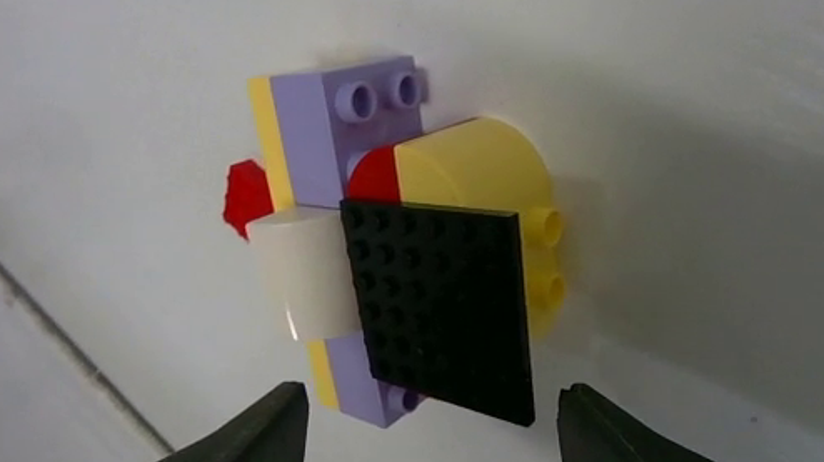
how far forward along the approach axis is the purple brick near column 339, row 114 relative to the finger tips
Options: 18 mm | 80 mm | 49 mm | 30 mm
49 mm
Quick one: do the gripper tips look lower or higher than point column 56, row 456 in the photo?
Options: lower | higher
higher
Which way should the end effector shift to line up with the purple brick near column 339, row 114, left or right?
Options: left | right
left
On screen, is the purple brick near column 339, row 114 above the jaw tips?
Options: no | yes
yes
